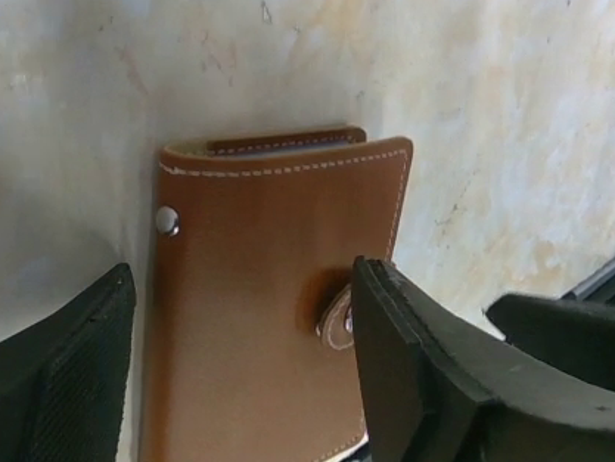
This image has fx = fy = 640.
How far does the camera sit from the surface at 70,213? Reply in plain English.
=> Maybe 13.3 cm.
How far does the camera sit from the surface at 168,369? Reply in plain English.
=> Maybe 15.7 cm.
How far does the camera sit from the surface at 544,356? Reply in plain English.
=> Maybe 19.5 cm.
